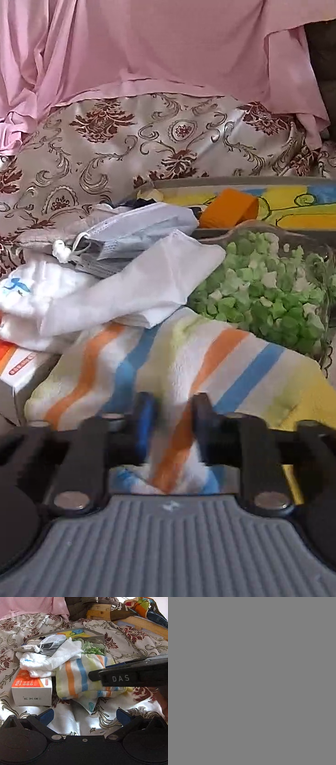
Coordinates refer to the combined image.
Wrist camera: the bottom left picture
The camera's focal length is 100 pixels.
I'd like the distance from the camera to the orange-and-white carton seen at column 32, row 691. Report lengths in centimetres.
The depth is 14.7 centimetres.

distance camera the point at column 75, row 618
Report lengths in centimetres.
About 72.1 centimetres from the camera.

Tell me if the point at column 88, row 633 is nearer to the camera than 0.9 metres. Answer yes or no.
yes

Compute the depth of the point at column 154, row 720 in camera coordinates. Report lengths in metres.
Approximately 0.070 metres.

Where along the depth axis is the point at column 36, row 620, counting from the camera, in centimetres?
52.5 centimetres or so.

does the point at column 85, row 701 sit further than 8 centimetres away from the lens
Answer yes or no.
yes

